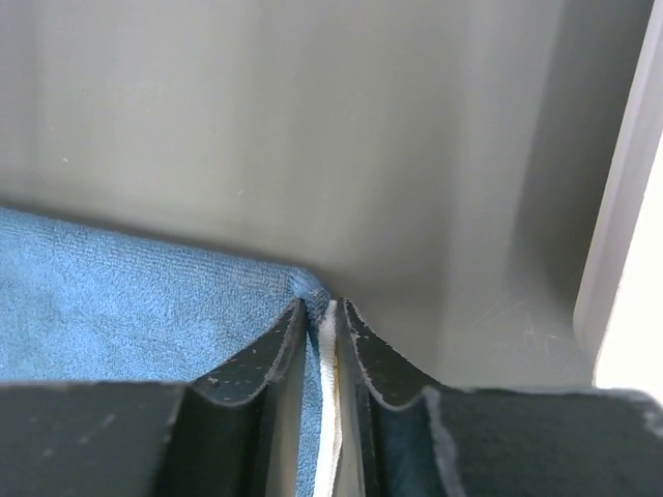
The estimated depth of the surface at column 313, row 377 from the camera is 0.148 m.
The estimated depth of the surface at column 633, row 69 from the camera is 0.115 m.
The estimated depth of the surface at column 310, row 133 from the camera is 0.146 m.
The estimated depth of the surface at column 452, row 123 from the camera is 0.131 m.
The estimated depth of the surface at column 388, row 363 from the camera is 0.087 m.
The estimated depth of the surface at column 589, row 427 from the camera is 0.032 m.
The distance from the camera to the surface at column 471, row 240 is 0.135 m.
